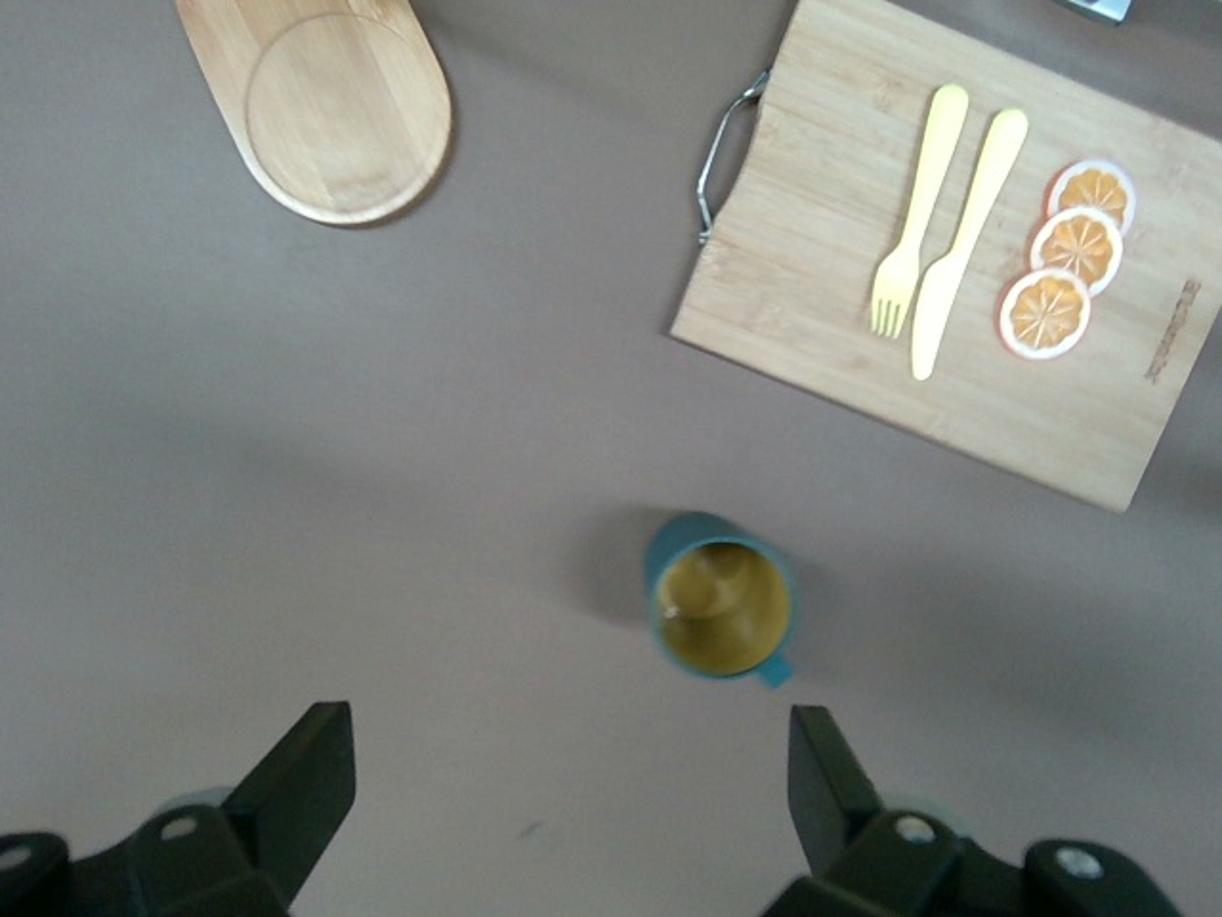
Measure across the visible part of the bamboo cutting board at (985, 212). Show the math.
Real size ≈ 24.1 cm
Endpoints: (900, 427), (1043, 69)
Size in the image = √((1043 − 900)² + (427 − 69)²) = 386 px
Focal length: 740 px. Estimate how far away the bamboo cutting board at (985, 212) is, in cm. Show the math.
Distance = focal length × real size / size in the image = 740 × 24.1 / 386 = 46.2 cm
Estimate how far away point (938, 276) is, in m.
0.471
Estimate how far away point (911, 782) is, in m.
0.528
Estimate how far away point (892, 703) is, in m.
0.522
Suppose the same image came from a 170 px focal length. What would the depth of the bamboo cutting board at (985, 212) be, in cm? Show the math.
Distance = focal length × real size / size in the image = 170 × 24.1 / 386 = 10.6 cm
